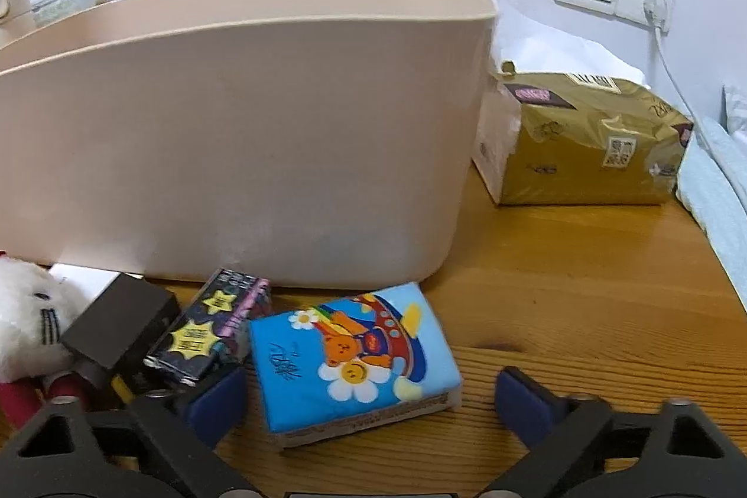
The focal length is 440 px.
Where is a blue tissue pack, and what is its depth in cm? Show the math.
Pixel: (346, 365)
Edges: (260, 386), (445, 341)
Apparent span = √((445 − 260)² + (386 − 341)²) = 190 px
Real span ≈ 6.3 cm
Depth = focal length × real span ÷ apparent span = 440 × 6.3 ÷ 190 = 14.6 cm
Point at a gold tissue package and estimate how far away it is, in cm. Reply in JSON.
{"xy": [559, 138], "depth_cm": 21.5}
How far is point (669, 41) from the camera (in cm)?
44.6
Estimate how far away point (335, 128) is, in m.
0.128
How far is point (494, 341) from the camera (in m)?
0.177
